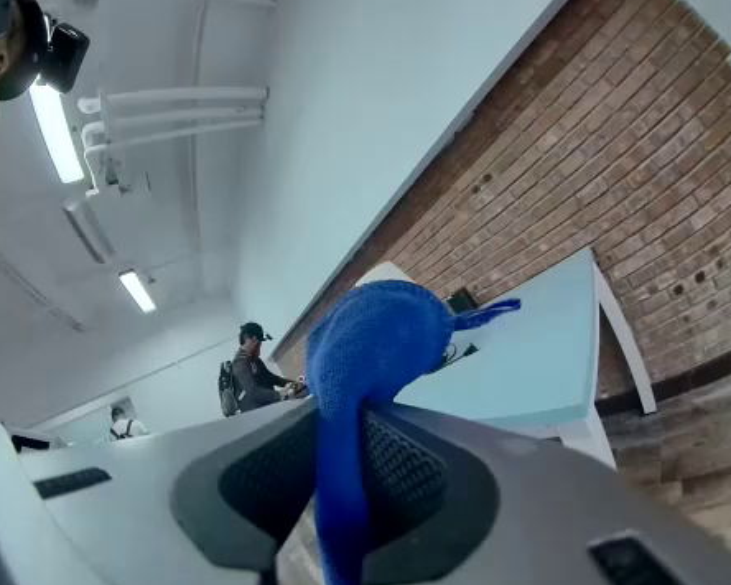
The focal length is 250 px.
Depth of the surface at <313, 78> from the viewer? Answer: 1.17 m
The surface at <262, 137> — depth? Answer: 1.79 m
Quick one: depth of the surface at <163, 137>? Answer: 1.26 m
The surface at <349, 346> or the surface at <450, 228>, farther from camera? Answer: The surface at <450, 228>
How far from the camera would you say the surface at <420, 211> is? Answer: 1.24 m
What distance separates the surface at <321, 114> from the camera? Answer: 1.25 m
